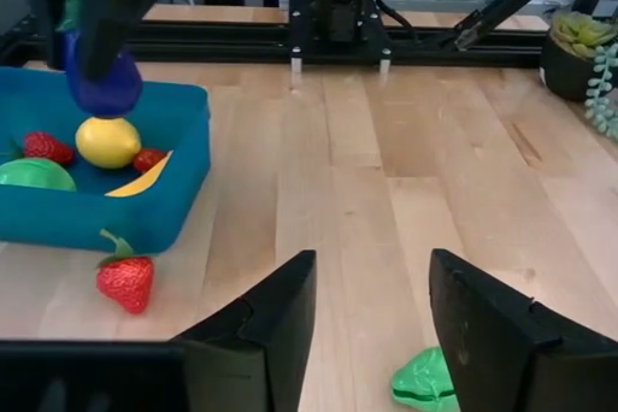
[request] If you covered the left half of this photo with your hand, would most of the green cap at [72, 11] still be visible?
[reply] no
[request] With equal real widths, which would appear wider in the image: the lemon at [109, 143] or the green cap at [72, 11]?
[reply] the green cap
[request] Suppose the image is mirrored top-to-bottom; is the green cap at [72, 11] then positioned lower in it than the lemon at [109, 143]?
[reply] yes
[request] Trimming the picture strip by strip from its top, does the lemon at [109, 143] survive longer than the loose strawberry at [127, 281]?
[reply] no
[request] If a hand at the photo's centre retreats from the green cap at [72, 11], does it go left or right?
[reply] right
